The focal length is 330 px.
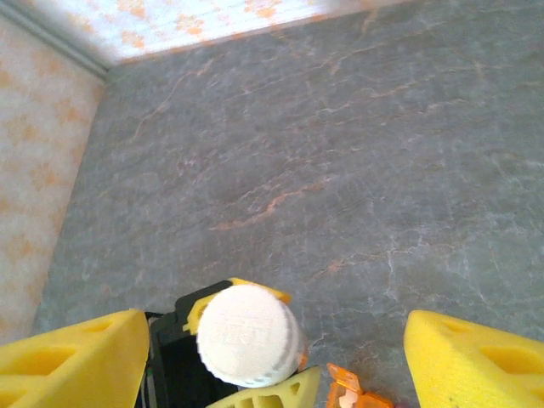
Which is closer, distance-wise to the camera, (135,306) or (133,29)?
(135,306)

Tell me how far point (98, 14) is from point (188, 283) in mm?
492

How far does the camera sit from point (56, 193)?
67.5 centimetres

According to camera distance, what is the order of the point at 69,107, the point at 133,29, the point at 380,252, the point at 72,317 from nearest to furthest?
the point at 380,252 → the point at 72,317 → the point at 133,29 → the point at 69,107

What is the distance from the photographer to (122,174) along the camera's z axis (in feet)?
1.923

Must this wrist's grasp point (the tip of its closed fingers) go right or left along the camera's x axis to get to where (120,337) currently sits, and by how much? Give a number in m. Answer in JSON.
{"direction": "left", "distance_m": 0.037}

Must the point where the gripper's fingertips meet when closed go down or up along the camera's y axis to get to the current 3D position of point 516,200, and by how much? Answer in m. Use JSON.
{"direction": "up", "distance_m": 0.036}

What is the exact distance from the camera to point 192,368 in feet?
0.683

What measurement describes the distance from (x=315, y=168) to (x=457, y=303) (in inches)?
8.30

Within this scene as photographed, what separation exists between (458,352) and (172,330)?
0.580 ft

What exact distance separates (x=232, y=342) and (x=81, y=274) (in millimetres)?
535

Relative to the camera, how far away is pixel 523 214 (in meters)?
0.304

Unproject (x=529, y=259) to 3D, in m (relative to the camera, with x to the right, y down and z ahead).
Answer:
(0.227, 0.052, 0.293)

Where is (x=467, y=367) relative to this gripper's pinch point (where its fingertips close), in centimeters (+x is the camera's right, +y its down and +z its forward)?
(3.7, -0.3, -3.0)

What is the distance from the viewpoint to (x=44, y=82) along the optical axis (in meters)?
0.640

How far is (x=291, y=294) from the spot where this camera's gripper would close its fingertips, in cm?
30.2

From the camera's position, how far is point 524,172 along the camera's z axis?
31.2 centimetres

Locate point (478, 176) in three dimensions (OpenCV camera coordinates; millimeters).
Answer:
(203, -25, 330)

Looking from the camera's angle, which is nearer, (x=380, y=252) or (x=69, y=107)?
(x=380, y=252)

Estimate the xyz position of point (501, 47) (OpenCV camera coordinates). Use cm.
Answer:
(24.2, -16.5, 35.1)

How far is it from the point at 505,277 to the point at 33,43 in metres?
0.821

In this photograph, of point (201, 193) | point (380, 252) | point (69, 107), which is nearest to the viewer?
point (380, 252)

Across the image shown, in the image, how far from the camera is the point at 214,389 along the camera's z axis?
208 millimetres

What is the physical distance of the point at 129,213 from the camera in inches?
21.70

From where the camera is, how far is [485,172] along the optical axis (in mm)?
327

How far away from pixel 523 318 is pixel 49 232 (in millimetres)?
773
